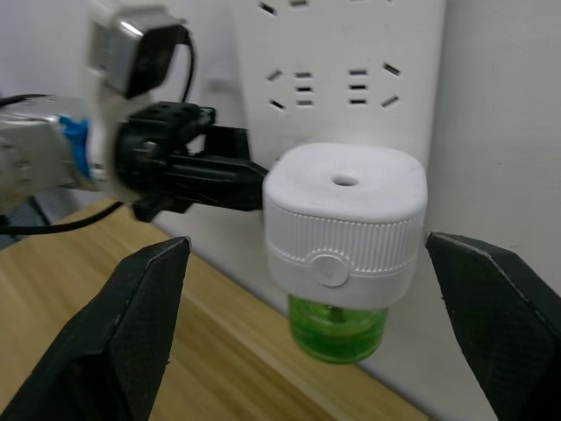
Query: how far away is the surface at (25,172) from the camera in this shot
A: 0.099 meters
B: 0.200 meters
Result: B
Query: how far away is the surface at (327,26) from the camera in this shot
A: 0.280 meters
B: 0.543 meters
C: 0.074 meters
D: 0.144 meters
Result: D
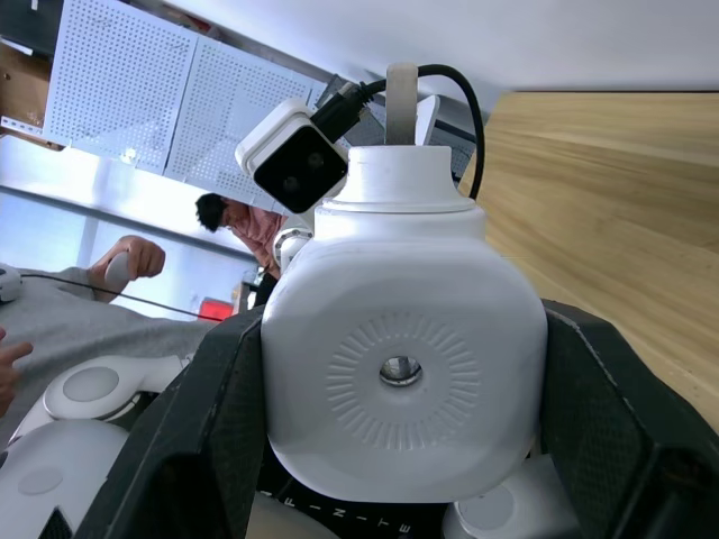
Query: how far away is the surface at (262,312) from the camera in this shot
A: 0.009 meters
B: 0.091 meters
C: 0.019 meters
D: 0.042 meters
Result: B
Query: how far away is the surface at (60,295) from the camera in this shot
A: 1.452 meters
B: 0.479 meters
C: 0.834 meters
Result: C
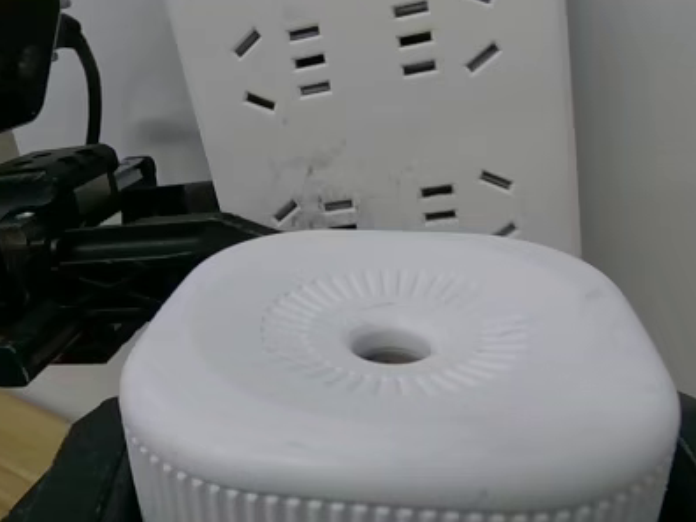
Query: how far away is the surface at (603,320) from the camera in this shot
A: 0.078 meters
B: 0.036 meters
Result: A
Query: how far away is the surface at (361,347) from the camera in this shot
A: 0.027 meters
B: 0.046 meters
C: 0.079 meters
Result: C
